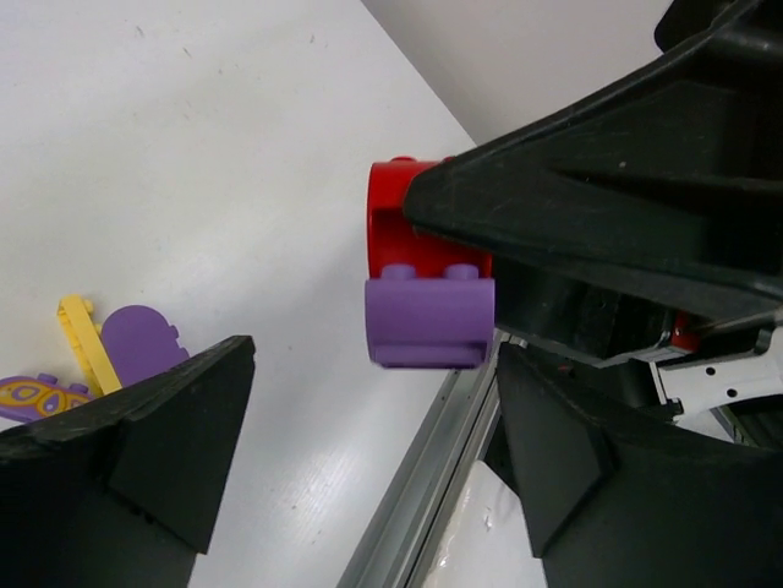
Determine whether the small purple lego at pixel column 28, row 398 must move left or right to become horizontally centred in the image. right
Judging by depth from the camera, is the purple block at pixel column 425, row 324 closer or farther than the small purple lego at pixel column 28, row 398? closer
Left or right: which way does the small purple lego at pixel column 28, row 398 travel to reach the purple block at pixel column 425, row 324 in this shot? right
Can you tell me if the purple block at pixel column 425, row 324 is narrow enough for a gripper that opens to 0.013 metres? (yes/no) No.
